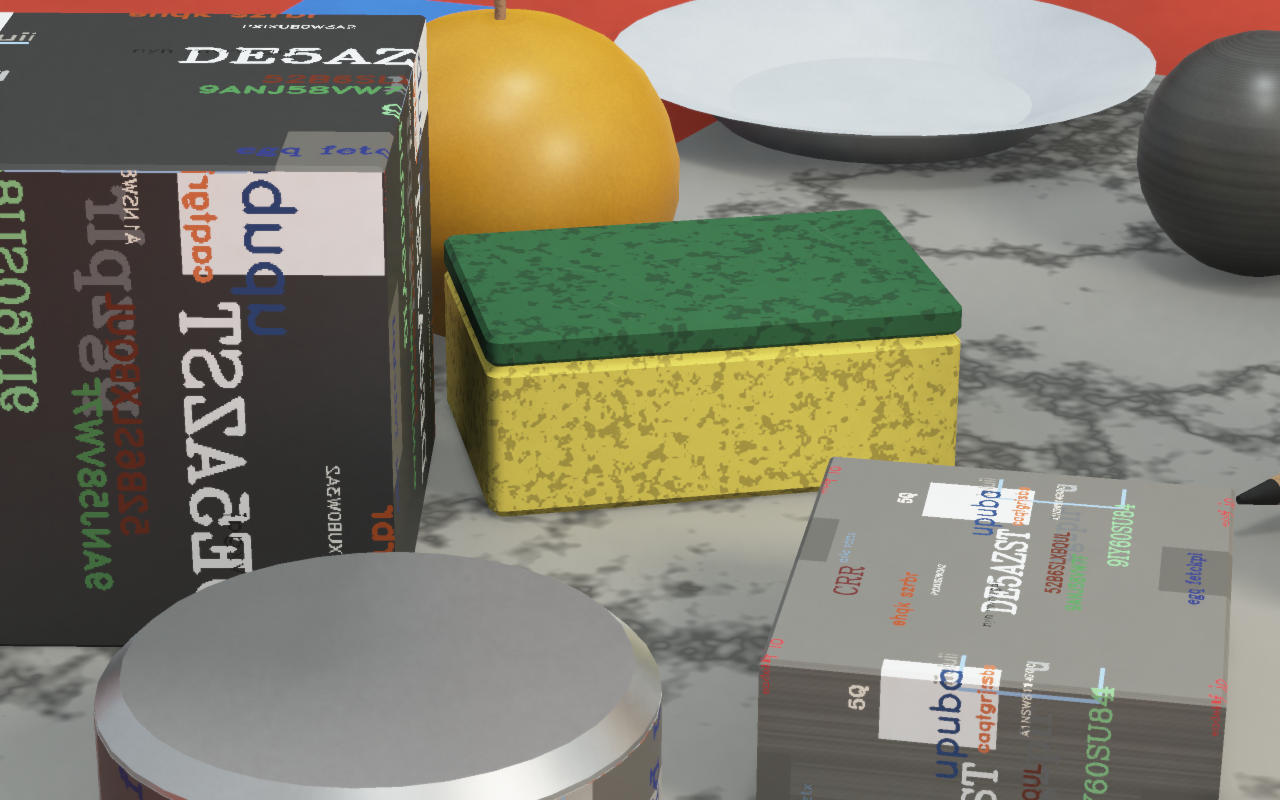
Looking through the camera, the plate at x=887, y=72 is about 34 inches away.
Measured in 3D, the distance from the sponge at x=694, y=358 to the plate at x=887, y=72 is 11 inches.
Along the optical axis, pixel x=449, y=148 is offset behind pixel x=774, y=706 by 6 inches.
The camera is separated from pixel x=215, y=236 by 20 inches.
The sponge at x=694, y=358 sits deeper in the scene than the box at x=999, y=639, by 4 inches.
